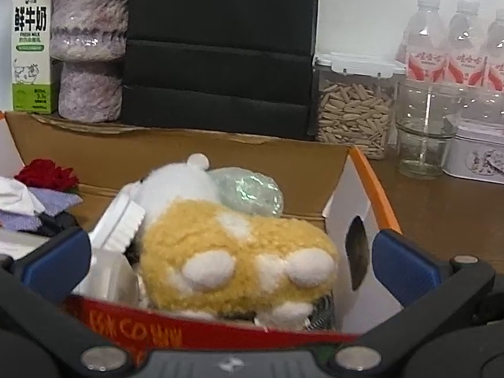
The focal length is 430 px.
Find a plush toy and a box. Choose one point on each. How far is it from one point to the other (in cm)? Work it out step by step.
Plush toy: pixel (210, 261), depth ≈ 18.7 cm
Box: pixel (330, 188), depth ≈ 35.7 cm
Gap in the image plane ≈ 9.2 cm
Depth gap = 35.7 - 18.7 = 17.0 cm
Total distance = sqrt(gap in the image plane^2 + depth gap^2) = sqrt(9.2^2 + 17.0^2) = 19.3 cm
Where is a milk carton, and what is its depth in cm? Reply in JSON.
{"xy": [36, 75], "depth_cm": 65.0}
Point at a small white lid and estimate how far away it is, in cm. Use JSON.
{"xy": [340, 62], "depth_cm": 51.9}
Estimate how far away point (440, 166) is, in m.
0.492
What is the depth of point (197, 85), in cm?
57.2
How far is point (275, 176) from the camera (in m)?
0.360
